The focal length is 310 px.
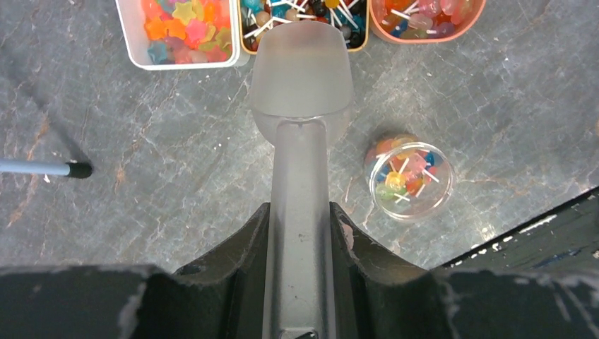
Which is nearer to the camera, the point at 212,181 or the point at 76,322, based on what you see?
the point at 76,322

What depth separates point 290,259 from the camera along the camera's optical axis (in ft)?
0.398

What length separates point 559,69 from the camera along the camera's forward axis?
0.319 m

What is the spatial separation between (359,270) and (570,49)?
387 millimetres

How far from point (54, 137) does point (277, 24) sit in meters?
0.301

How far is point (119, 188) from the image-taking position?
1.254 feet

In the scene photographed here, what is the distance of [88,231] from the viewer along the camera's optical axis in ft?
1.326

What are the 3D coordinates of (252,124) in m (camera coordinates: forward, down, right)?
(0.350, -0.053, -0.059)

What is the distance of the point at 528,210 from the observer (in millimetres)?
372

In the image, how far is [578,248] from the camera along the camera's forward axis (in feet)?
1.255

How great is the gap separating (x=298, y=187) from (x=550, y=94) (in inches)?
13.53

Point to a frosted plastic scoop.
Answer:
(301, 77)

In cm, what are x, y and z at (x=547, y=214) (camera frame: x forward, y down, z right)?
(37.3, 5.4, 29.9)

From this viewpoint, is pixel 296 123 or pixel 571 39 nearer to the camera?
pixel 296 123

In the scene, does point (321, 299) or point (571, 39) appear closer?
point (321, 299)

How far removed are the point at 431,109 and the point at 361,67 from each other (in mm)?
91

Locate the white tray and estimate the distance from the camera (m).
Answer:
(129,39), 0.269 m

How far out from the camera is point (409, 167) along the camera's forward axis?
0.328 m

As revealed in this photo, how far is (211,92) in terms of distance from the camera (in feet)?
1.114
